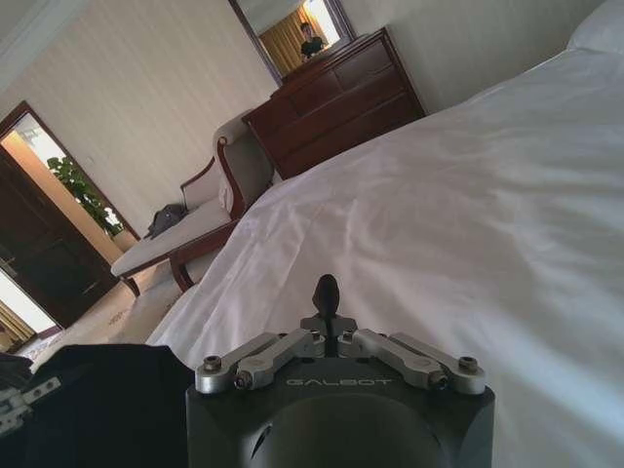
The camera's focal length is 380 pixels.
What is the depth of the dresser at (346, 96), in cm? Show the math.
True span ≈ 114.1 cm
Endpoints: (256, 138), (403, 70)
Span in the image = √((403 − 256)² + (138 − 70)²) = 162 px
Depth = focal length × true span / span in the image = 380 × 114.1 / 162 = 267.6 cm
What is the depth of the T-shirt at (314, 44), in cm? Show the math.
True span ≈ 17.1 cm
Endpoints: (302, 53), (321, 40)
Span in the image = √((321 − 302)² + (53 − 40)²) = 23 px
Depth = focal length × true span / span in the image = 380 × 17.1 / 23 = 282.5 cm
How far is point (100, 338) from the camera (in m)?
3.217
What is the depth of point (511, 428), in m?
0.295
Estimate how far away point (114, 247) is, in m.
4.977
